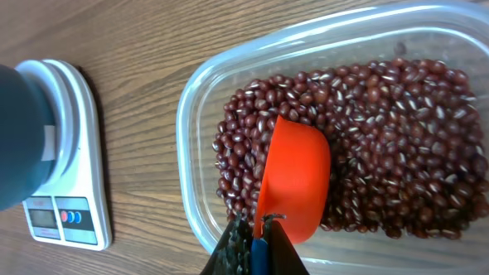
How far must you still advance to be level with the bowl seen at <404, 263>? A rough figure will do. Around 0.05 m forward.
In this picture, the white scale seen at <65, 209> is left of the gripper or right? Pretty sure it's left.
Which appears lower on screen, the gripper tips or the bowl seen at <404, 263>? The bowl seen at <404, 263> is lower in the image.
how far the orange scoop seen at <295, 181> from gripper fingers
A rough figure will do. 0.03 m from the fingertips.
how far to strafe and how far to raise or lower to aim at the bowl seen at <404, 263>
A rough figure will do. Translate 0.09 m right and 0.07 m down.
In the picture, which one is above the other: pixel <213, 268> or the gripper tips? In the picture, the gripper tips are above pixel <213, 268>.
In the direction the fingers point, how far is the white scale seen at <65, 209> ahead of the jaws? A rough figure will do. Looks like 0.17 m.
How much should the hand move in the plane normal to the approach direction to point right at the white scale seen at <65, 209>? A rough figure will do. It's 0.23 m left and 0.14 m down.
